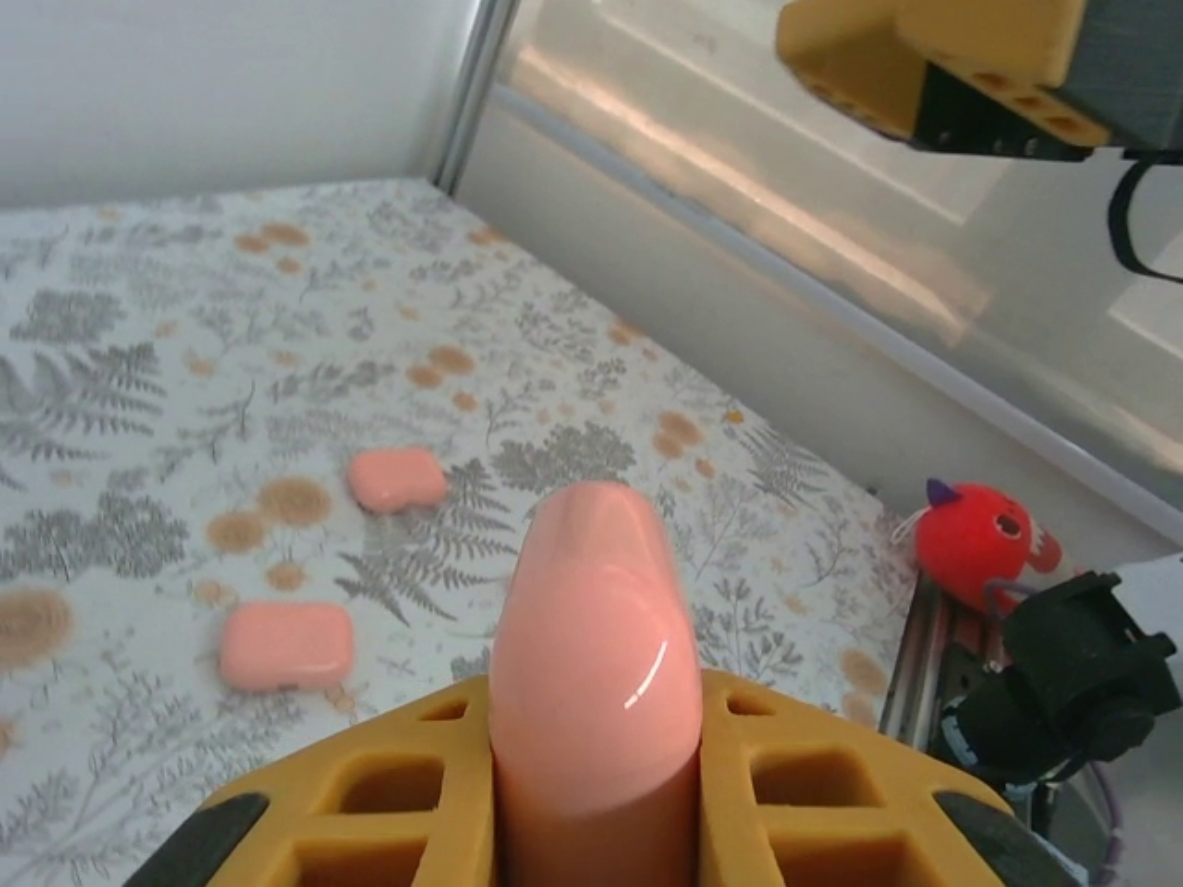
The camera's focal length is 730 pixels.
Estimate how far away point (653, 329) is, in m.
0.901
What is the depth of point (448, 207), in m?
0.848
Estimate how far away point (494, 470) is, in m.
0.527
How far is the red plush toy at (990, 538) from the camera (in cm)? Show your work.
Real size ≈ 9.9 cm
Opposite edges: (944, 588), (1021, 506)
Apparent size = √((1021 - 944)² + (588 - 506)²) = 112 px
Depth = focal length · real size / apparent size = 730 · 9.9 / 112 = 64.5 cm
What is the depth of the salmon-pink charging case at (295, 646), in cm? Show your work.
Real size ≈ 5.8 cm
Opposite edges: (220, 646), (352, 646)
Apparent size = 352 - 220 = 132 px
Depth = focal length · real size / apparent size = 730 · 5.8 / 132 = 32.1 cm
